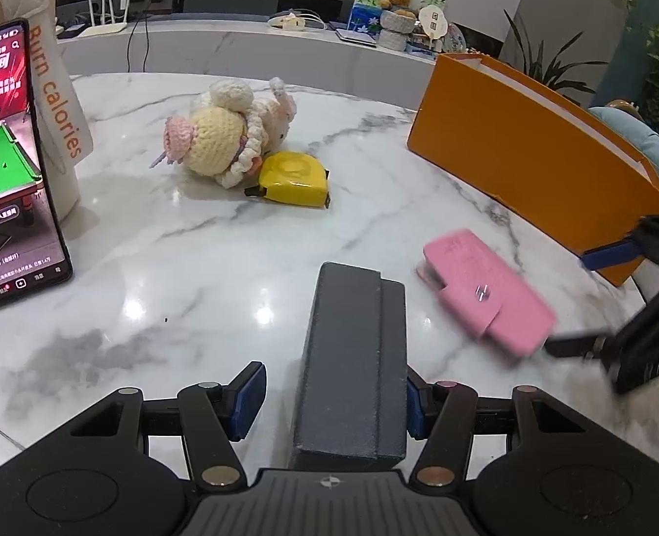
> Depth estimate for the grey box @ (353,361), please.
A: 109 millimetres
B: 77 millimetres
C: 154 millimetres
A
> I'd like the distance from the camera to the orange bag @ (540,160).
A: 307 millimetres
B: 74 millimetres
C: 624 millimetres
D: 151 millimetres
A
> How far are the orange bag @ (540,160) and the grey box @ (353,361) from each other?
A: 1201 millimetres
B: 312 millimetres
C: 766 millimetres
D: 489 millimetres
B
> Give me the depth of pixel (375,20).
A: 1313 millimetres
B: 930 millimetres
A
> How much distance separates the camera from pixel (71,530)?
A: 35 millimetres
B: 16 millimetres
A
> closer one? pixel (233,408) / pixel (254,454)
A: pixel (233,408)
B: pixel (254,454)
A
